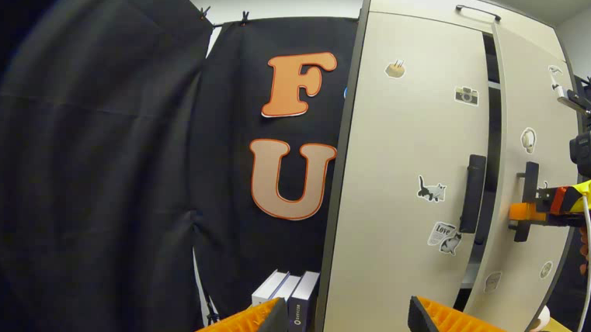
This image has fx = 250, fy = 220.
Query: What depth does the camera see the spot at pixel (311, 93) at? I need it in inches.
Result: Looks like 36.3 in.
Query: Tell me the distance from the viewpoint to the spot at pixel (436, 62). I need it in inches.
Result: 15.2 in or so.
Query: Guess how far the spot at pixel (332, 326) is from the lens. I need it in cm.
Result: About 41.1 cm.
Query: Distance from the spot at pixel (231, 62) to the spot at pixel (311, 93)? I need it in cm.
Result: Best guess: 43.1 cm.
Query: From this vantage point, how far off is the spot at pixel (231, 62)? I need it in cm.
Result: Looks like 101.5 cm.
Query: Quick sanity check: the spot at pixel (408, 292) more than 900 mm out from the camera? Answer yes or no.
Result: No
